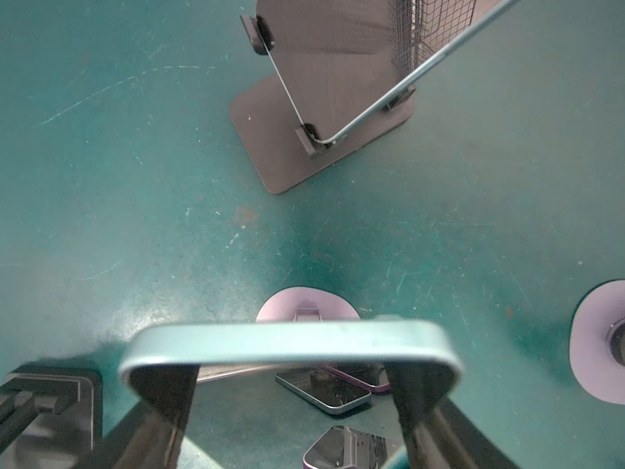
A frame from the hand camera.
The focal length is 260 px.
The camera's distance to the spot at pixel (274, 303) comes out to 193 mm.
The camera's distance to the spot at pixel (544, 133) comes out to 199 mm.
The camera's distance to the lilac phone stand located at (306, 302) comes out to 194 mm.
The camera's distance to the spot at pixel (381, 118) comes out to 184 mm.
